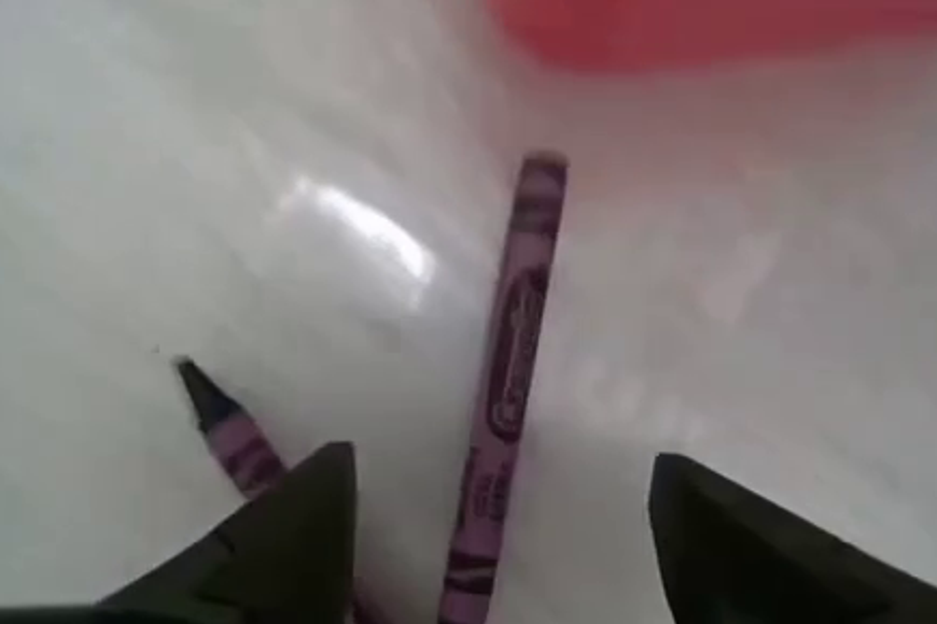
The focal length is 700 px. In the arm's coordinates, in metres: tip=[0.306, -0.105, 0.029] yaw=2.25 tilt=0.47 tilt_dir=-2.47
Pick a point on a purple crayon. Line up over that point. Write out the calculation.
Purple crayon: at (500, 407)
Where the gripper would land: (502, 479)
Offset right in the picture ≈ 0.000 m
Offset up in the picture ≈ 0.011 m
Picture right, in the arm's axes = (cos(yaw), sin(yaw)) = (cos(2.25), sin(2.25)) = (-0.628, 0.778)
Picture up, in the arm's axes = (-sin(yaw), cos(yaw)) = (-0.778, -0.628)
Move = offset right × picture right + offset up × picture up = 0.000 × (-0.628, 0.778) + 0.011 × (-0.778, -0.628) = (-0.009, -0.007) m
Goal = tip + move = (0.306, -0.105) + (-0.009, -0.007) = (0.297, -0.112) m
Distance to move = √((-0.009)² + (-0.007)²) = 0.011 m
Lined up already (within 0.02 m)? 0.011 < 0.02, so yes
